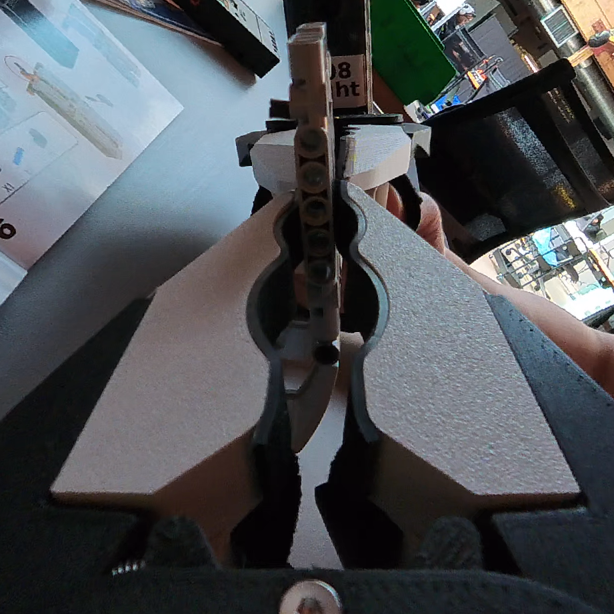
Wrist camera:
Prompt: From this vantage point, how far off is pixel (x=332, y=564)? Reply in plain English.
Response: Approximately 23.6 centimeters.

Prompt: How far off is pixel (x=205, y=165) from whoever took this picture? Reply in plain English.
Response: 31.1 centimeters, roughly.

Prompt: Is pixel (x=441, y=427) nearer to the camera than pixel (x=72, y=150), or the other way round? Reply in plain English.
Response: Pixel (x=441, y=427) is the nearer one.

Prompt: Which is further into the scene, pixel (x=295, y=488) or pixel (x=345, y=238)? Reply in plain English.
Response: That would be pixel (x=295, y=488).

